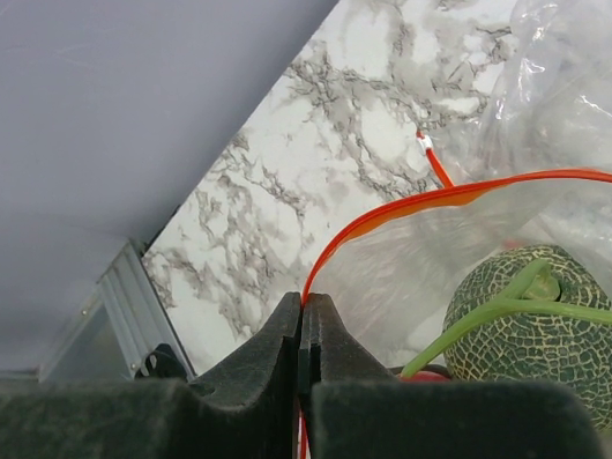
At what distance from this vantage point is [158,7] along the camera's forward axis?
0.513m

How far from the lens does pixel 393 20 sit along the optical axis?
51.2 centimetres

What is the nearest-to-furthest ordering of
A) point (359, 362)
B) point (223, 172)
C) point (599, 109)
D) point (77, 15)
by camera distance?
1. point (359, 362)
2. point (599, 109)
3. point (77, 15)
4. point (223, 172)

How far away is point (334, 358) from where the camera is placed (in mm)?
89

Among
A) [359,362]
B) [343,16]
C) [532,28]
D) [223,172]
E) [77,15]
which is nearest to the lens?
[359,362]

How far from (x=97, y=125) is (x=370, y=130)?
1.072ft

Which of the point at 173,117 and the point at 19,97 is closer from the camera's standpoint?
the point at 19,97

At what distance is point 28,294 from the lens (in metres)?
0.655

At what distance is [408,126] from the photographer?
459 mm

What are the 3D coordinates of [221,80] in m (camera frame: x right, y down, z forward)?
(-0.110, -0.194, 0.604)

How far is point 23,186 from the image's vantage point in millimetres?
559

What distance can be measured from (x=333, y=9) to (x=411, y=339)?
419 mm

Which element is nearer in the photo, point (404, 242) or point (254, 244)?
point (404, 242)

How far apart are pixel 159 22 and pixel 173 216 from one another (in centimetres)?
26.1

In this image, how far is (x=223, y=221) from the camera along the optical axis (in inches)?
22.87

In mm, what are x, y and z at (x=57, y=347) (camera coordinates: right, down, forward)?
(-393, 186, 725)

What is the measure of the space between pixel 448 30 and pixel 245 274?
1.122 feet

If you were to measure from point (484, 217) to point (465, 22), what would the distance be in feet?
0.687

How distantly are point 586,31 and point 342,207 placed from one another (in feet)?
0.874

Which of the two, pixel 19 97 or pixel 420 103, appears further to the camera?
pixel 19 97

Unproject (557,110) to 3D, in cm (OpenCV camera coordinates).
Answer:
(20.9, -9.9, 36.9)

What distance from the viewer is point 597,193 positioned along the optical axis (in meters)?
0.338

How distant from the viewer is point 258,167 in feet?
1.879
